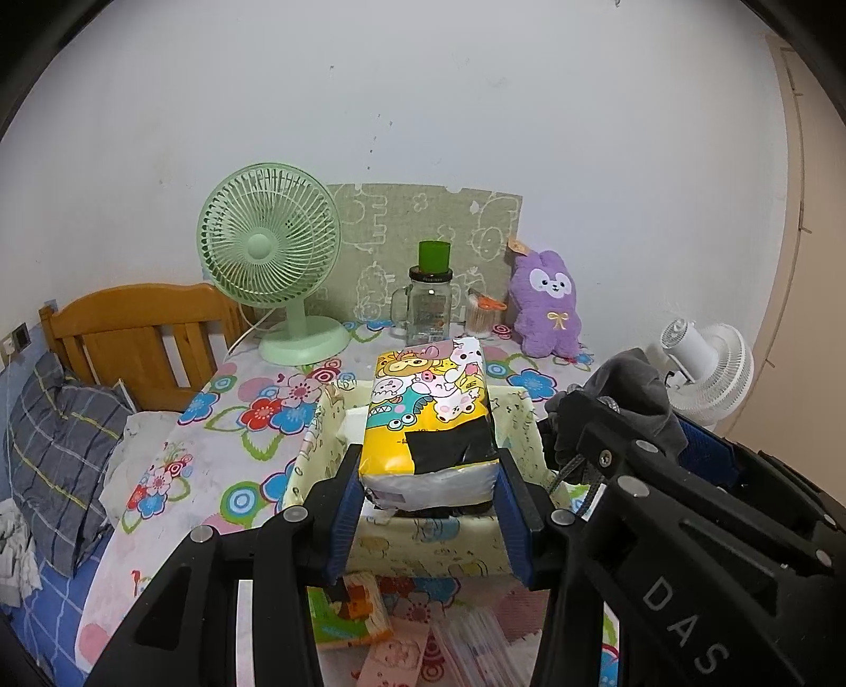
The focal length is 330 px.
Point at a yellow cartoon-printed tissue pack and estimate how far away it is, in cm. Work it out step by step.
Pixel: (430, 444)
Edges: (364, 433), (492, 418)
Apparent span = sqrt((492 - 364)^2 + (433 - 418)^2) = 129 px
Physical span ≈ 4.6 cm
Depth = focal length * physical span / apparent span = 330 * 4.6 / 129 = 11.8 cm
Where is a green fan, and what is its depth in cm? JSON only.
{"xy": [268, 228], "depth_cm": 35.6}
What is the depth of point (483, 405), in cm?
11.9
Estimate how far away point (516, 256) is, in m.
0.612
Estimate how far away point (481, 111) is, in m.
0.467
